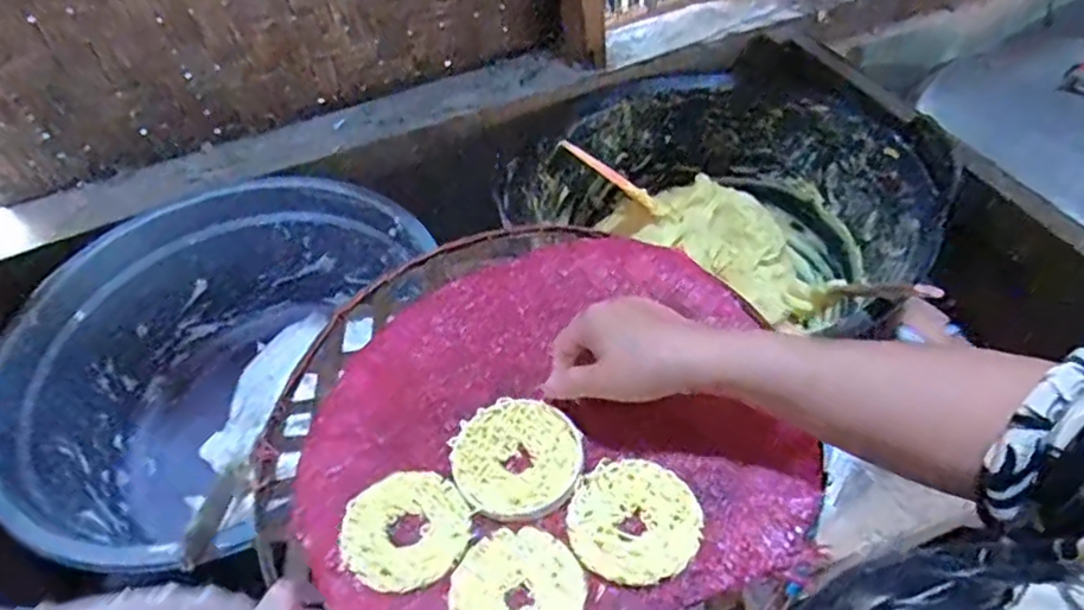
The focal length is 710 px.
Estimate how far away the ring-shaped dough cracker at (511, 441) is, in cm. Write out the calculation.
Opposite edges: (449, 459), (584, 459)
True size ≈ 9.2 cm
Size in the image = 584 - 449 = 135 px
Depth = focal length * true size / size in the image = 710 * 9.2 / 135 = 48.4 cm
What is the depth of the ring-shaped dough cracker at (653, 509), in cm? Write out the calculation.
Opposite edges: (565, 521), (704, 521)
True size ≈ 8.7 cm
Size in the image = 704 - 565 = 139 px
Depth = focal length * true size / size in the image = 710 * 8.7 / 139 = 44.4 cm
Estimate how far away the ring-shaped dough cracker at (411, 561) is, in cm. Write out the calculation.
Opposite edges: (338, 536), (472, 535)
True size ≈ 8.7 cm
Size in the image = sqrt((472 - 338)^2 + (536 - 535)^2) = 134 px
Depth = focal length * true size / size in the image = 710 * 8.7 / 134 = 46.1 cm
